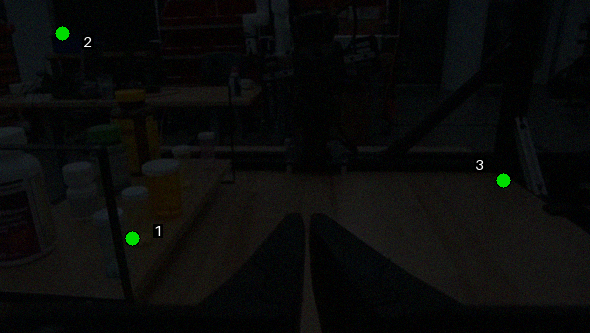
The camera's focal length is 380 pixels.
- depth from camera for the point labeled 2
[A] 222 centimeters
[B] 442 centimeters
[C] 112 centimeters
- [B]
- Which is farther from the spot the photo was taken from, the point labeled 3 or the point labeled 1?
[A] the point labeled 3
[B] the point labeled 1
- [A]
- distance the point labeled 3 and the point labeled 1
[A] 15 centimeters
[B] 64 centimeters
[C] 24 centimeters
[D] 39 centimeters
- [B]
